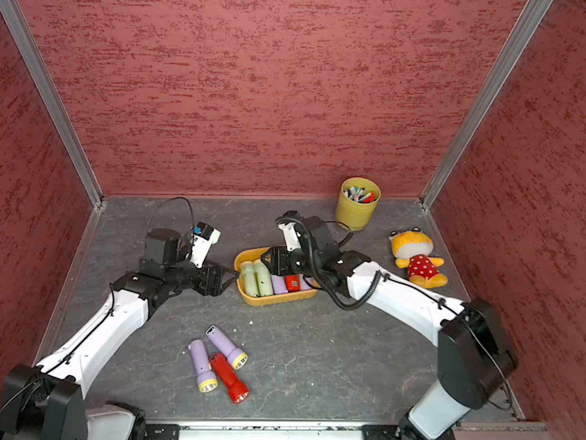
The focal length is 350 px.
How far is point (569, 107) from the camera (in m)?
0.725
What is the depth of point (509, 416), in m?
0.822
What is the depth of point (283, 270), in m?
0.777
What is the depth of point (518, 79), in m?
0.867
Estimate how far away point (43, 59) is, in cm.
89.3
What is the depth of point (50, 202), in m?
0.984
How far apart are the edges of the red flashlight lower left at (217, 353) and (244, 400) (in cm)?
12.1
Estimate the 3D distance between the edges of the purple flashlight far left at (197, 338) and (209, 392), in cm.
12.8
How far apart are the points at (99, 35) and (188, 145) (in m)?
0.365
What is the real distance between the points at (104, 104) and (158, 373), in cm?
74.7
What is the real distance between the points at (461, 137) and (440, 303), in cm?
76.4
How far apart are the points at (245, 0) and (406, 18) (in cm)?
38.3
